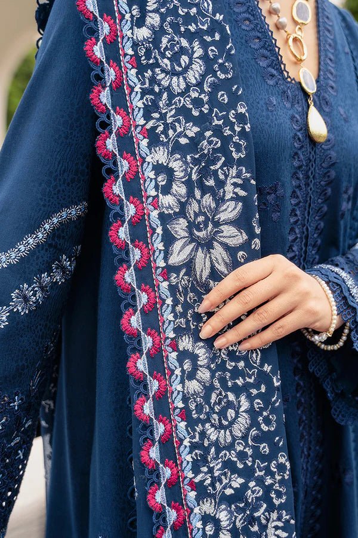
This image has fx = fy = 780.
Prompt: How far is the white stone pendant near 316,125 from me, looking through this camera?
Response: 894 millimetres.

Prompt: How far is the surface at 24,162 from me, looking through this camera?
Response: 791 millimetres.

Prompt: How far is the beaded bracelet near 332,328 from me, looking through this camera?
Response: 891 millimetres.

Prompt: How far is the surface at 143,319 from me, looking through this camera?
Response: 779 millimetres.

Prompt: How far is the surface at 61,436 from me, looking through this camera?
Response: 950 millimetres.

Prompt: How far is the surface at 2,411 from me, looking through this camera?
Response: 787 millimetres.

